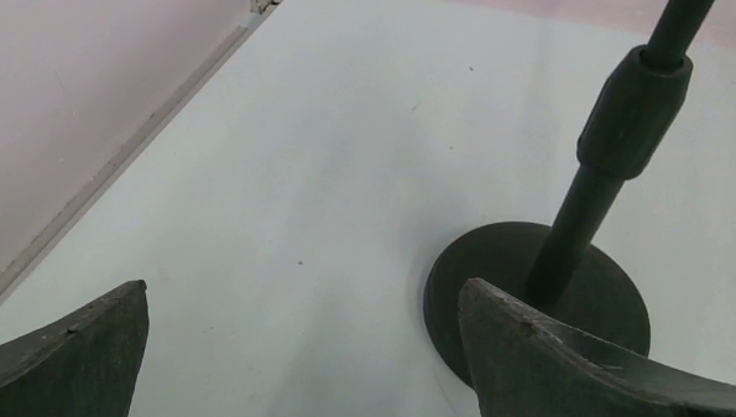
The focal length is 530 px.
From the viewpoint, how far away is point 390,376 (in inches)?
10.17

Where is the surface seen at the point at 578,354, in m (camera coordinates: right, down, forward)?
(0.036, 0.025, 0.095)

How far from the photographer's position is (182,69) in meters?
0.479

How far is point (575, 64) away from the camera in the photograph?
18.22 inches

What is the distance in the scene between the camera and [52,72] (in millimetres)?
342

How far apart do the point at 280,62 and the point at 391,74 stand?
3.73 inches

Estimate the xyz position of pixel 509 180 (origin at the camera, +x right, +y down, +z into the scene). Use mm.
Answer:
(91, -18, 361)

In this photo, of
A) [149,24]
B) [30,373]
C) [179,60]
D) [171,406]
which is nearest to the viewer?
[30,373]

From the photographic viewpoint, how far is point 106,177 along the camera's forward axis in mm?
403

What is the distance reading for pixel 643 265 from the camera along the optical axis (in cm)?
31.7

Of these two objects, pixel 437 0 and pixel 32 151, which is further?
pixel 437 0

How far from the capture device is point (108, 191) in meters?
0.337

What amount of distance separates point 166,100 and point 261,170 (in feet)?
0.526

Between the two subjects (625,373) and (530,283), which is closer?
(625,373)

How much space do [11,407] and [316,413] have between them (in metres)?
0.183

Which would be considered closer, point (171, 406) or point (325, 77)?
point (171, 406)

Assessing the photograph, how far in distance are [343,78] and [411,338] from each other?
239 millimetres

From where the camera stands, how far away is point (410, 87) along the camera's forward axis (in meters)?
0.431

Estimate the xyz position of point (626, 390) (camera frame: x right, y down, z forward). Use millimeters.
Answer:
(36, 26, 77)

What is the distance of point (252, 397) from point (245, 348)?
27 millimetres

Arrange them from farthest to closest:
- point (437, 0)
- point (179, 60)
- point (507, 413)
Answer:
point (437, 0) > point (179, 60) > point (507, 413)

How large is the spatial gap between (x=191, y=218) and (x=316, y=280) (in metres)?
0.092

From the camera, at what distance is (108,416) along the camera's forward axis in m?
0.112
